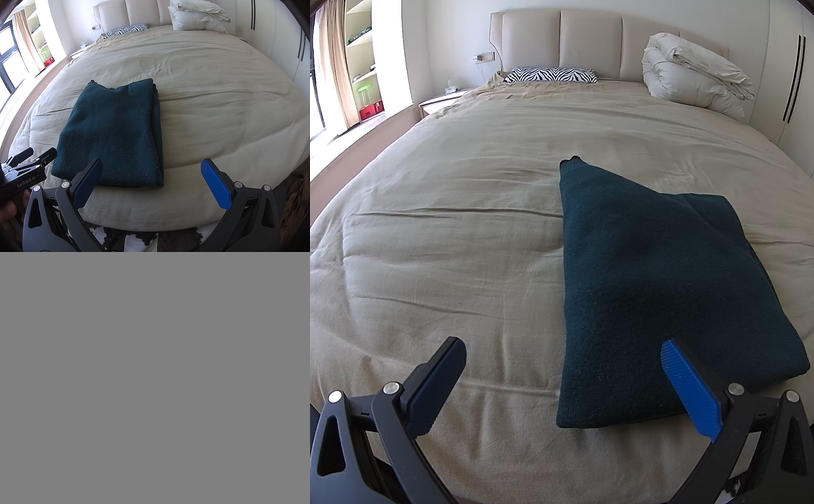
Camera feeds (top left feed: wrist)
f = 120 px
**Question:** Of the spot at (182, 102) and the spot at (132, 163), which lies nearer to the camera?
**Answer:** The spot at (132, 163).

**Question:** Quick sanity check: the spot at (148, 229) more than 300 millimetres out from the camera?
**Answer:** No.

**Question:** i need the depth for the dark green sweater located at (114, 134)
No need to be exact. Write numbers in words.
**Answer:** Two hundred seventeen millimetres.

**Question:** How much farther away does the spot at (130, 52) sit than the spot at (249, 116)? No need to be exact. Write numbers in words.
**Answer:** Three hundred sixty-seven millimetres.

